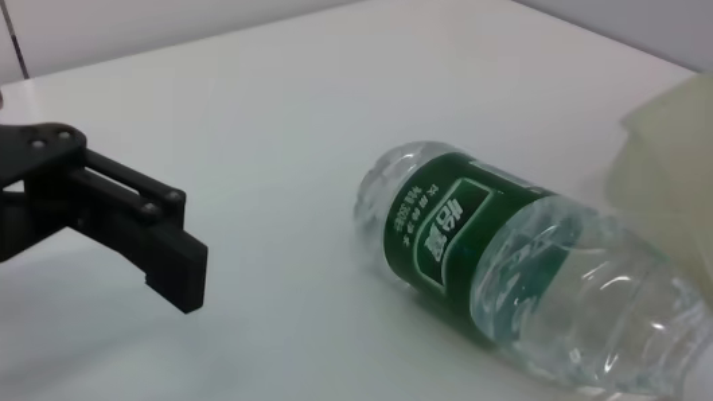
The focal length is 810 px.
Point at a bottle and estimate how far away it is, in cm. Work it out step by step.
Pixel: (576, 298)
Edges: (512, 358), (579, 204)
Size in pixels = sqrt((579 - 512)**2 + (358 - 204)**2) = 168 px
True size ~ 6.1 cm
Depth = focal length * true size / size in pixels = 810 * 6.1 / 168 = 29.4 cm
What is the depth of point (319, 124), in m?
0.54
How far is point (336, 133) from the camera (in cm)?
52.1
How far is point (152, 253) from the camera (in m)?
0.23
